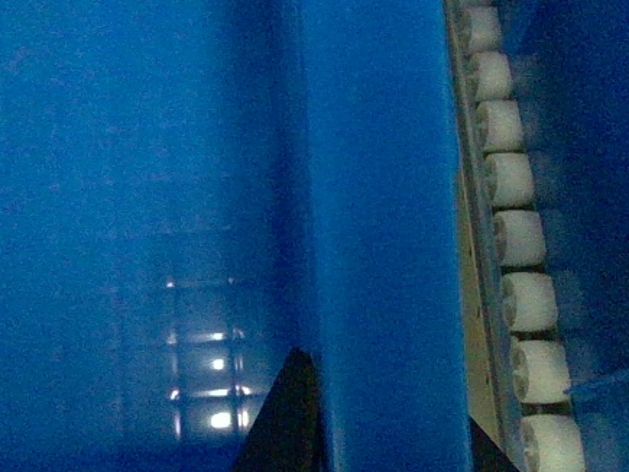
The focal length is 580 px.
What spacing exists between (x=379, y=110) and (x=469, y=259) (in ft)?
0.878

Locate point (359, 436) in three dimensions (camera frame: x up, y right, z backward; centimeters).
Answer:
(-2.3, 0.5, -6.8)

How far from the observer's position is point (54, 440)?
0.212 metres

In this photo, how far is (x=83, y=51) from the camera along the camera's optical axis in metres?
0.248

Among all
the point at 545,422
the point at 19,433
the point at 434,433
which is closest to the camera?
the point at 434,433

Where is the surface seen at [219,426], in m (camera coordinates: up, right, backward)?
(-0.074, -0.037, -0.223)

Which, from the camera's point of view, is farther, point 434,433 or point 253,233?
point 253,233

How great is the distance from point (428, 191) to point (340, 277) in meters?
0.014

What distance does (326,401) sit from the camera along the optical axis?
0.070m

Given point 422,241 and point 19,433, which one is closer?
point 422,241

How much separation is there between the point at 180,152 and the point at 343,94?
0.176 metres

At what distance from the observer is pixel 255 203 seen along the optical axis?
243 millimetres

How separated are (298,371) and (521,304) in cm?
24.3

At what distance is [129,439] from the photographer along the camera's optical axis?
21.8 centimetres

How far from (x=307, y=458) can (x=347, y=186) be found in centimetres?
3.2

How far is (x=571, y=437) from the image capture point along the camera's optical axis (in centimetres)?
27.6

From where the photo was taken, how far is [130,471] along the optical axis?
0.217m

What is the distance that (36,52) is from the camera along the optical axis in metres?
0.244

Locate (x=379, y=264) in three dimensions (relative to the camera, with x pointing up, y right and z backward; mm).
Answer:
(-3, 8, -67)

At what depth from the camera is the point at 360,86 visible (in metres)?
0.069

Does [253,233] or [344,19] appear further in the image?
[253,233]

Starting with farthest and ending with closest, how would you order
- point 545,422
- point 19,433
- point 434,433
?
point 545,422 > point 19,433 > point 434,433

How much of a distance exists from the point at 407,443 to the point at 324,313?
0.057 ft
